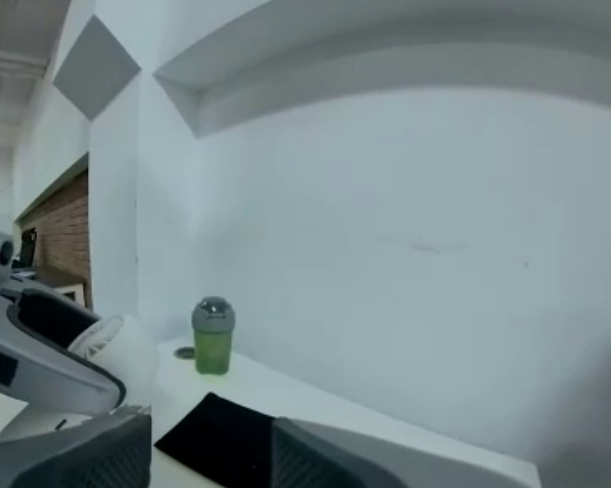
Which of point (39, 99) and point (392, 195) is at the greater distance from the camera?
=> Point (39, 99)
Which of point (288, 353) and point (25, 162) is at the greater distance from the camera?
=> Point (25, 162)
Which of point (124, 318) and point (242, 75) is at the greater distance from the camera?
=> Point (242, 75)
